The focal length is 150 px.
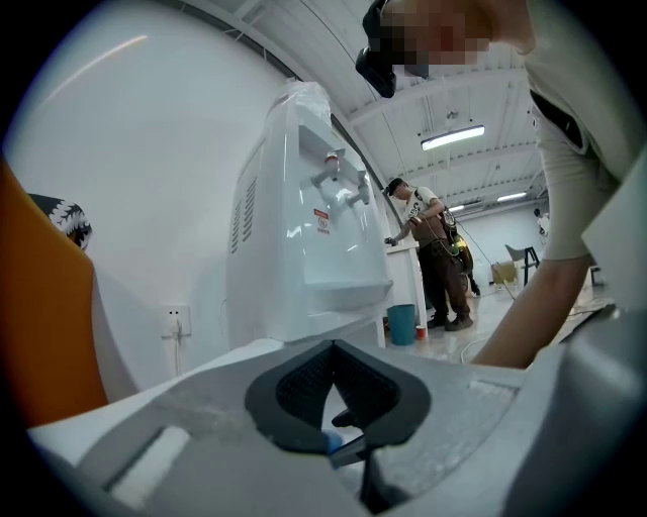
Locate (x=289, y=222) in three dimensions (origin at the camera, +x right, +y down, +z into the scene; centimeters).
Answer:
(-4.0, -4.2, 16.5)

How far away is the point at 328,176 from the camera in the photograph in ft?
0.82

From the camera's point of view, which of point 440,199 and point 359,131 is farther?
point 440,199

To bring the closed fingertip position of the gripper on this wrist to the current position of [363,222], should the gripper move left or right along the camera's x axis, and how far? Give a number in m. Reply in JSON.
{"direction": "right", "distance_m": 0.082}

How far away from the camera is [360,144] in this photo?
2.02 metres

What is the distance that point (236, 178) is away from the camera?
0.52m

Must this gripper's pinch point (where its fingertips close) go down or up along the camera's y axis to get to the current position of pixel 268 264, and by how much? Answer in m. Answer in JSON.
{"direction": "up", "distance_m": 0.049}

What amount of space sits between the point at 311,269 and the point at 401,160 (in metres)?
3.34

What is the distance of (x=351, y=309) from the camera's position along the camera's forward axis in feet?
0.71

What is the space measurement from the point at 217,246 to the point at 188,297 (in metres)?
0.18

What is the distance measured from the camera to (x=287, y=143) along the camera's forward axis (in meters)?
0.19

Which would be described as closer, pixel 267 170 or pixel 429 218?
pixel 267 170

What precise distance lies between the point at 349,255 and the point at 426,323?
1.19m

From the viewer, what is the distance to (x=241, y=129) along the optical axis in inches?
22.17

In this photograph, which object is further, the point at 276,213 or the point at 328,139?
the point at 328,139

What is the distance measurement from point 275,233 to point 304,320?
10.0 cm

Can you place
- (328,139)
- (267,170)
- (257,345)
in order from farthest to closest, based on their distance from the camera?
(328,139), (267,170), (257,345)

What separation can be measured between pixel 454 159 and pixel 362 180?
3.73m

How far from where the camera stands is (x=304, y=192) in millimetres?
241

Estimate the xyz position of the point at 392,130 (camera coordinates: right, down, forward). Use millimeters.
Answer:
(1065, -2067, 1888)

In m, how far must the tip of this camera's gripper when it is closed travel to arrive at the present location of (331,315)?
0.07

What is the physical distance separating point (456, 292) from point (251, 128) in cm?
178.2

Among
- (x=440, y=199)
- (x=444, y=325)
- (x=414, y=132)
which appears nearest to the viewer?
(x=444, y=325)

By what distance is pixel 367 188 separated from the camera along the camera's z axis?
12.61 inches

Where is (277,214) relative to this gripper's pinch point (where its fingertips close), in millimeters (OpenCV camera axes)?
(-63, -106, 56)

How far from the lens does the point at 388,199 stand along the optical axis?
3.48 meters

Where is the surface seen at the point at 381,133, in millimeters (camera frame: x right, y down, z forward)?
(897, -2038, 1964)
